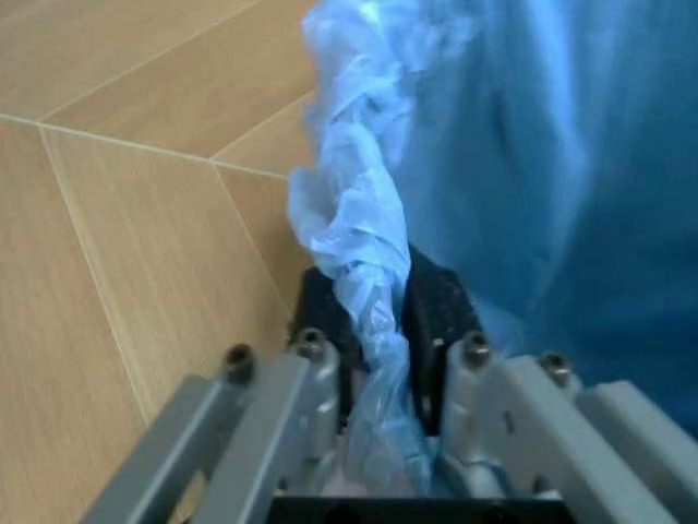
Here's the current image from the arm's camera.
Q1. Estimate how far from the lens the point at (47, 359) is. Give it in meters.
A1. 0.300 meters

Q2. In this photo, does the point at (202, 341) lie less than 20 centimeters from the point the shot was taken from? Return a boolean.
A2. False

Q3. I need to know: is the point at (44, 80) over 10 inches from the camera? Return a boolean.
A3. True

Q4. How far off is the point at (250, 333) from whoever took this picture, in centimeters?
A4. 31.9 centimeters

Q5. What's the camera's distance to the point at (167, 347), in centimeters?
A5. 31.1 centimeters

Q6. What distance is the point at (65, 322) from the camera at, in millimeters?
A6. 312 millimeters

